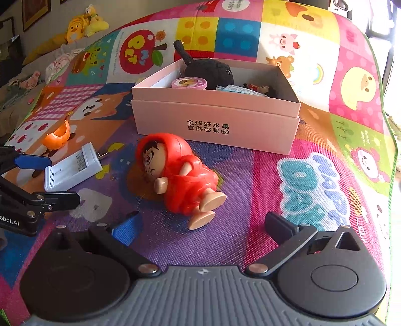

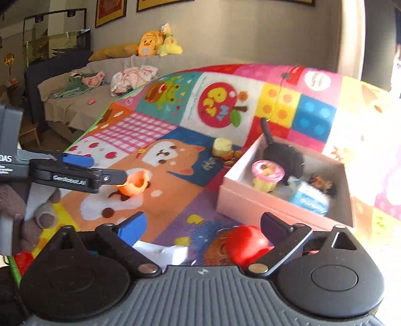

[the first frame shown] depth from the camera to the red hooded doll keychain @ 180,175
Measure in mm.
About 130 mm
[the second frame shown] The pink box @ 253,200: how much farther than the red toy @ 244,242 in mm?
About 45 mm
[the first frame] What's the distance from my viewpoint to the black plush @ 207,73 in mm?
About 287 mm
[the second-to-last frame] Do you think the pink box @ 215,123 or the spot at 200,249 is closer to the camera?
The spot at 200,249
